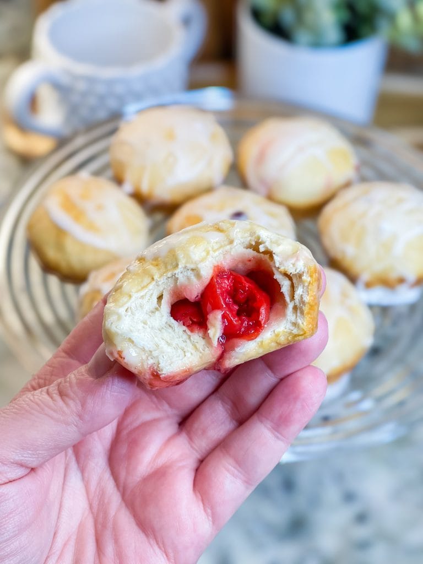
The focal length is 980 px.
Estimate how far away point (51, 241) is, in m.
0.427
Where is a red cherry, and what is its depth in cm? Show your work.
Position in the image: (237, 304)
Endpoints: (211, 277), (261, 330)
Apparent size = √((261 − 211)² + (330 − 277)²) = 73 px
Actual size ≈ 2.3 cm
Depth = focal length × actual size ÷ apparent size = 980 × 2.3 ÷ 73 = 30.9 cm
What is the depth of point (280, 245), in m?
0.296
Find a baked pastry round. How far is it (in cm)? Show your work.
Position in the image: (211, 302)
Endpoints: (104, 335), (318, 266)
Apparent size = √((318 − 104)² + (335 − 266)²) = 225 px
Actual size ≈ 6.8 cm
Depth = focal length × actual size ÷ apparent size = 980 × 6.8 ÷ 225 = 29.6 cm
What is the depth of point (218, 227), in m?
0.300
